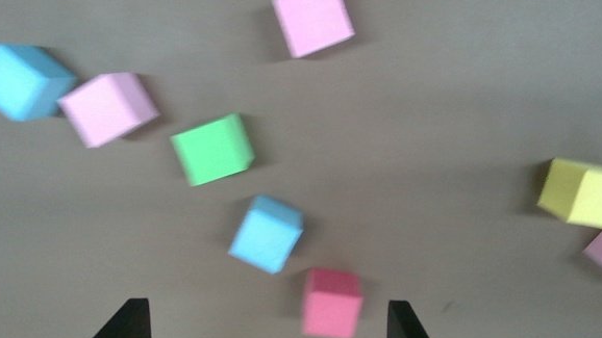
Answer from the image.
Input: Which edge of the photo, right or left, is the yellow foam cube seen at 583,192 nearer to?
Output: Right
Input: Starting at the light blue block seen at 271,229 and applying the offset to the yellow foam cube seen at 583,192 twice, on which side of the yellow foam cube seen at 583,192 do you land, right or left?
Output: Right
